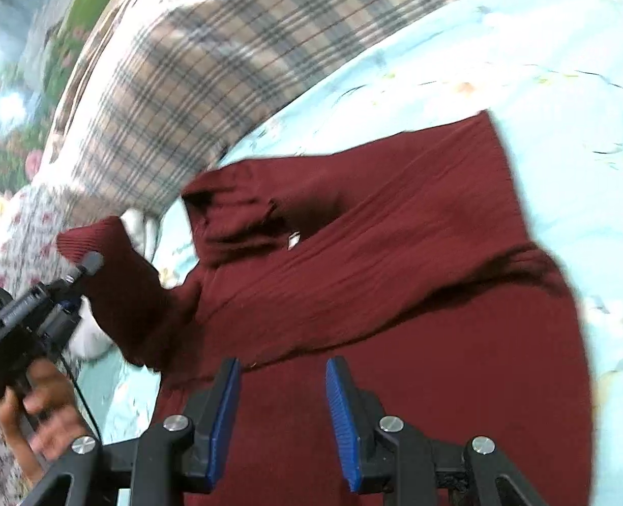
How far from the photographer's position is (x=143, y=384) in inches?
16.62

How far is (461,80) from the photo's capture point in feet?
0.921

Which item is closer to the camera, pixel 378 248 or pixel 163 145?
pixel 378 248

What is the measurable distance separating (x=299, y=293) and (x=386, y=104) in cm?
25.4

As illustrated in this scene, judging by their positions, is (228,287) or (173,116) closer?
(228,287)

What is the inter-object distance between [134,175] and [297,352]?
55.6 cm

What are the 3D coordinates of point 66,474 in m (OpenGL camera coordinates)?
(-0.060, -0.054, -0.044)

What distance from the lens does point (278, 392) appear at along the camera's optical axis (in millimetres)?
248

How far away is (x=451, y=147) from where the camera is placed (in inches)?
9.97

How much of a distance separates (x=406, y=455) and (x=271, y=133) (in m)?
0.495

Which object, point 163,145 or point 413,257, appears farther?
point 163,145

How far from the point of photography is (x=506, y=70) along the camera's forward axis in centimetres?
24.1

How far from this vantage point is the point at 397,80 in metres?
0.351

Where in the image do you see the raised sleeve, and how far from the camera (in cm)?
(117, 266), 22.1 cm

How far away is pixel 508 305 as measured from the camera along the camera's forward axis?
0.522 feet

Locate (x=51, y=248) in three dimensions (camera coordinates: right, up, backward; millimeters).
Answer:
(-689, 34, -627)

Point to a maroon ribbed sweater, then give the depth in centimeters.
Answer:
(387,281), 23.8 centimeters

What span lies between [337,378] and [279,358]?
0.595ft

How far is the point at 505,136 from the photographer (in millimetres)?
220

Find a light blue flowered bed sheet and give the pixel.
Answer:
(591, 101)
